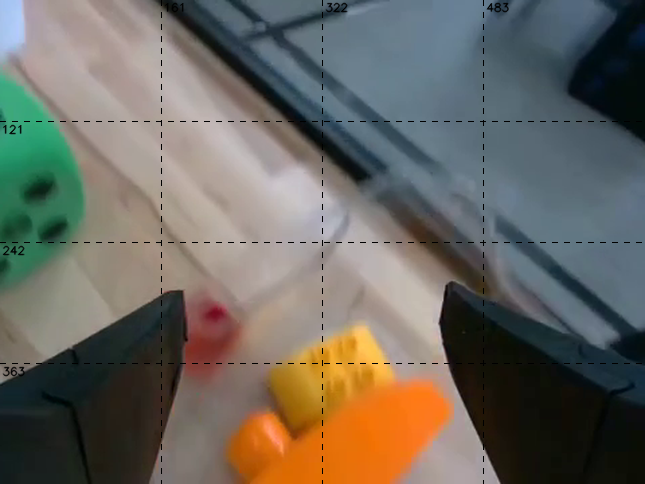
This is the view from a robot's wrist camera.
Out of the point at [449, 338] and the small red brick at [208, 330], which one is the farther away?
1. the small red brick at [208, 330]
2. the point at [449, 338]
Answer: 1
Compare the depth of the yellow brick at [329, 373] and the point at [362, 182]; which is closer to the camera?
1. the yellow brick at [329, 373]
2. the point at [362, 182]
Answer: 1
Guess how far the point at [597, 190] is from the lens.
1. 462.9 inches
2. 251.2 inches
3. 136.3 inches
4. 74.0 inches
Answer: 4
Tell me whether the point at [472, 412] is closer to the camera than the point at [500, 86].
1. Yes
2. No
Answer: 1
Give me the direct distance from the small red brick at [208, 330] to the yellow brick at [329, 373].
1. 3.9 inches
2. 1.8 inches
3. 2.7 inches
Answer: 3
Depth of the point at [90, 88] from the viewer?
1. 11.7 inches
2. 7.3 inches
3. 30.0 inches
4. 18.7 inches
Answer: 1
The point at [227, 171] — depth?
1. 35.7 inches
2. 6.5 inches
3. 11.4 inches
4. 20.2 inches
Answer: 3
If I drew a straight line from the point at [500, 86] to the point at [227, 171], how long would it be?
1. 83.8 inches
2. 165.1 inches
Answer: 1
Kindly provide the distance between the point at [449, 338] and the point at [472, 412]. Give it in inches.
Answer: 0.6 inches.
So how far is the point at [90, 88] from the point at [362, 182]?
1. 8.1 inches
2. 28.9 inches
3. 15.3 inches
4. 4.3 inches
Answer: 1
